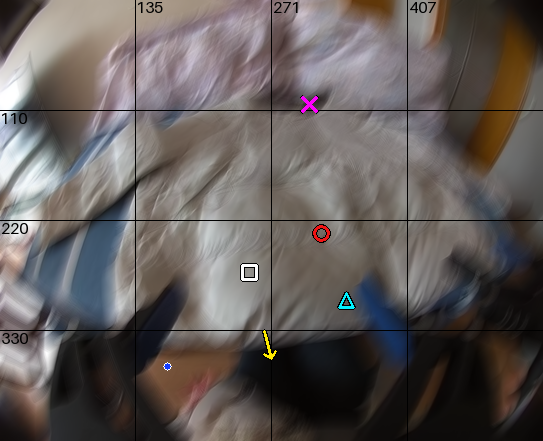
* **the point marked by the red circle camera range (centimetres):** 22.2
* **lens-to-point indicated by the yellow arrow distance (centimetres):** 37.8
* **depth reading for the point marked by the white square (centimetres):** 18.9
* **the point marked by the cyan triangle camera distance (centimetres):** 17.8
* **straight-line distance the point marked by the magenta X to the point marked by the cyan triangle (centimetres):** 47.8
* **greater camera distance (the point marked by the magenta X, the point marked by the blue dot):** point marked by the blue dot
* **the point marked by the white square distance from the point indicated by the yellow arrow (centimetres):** 31.3
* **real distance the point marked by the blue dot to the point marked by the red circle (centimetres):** 90.5
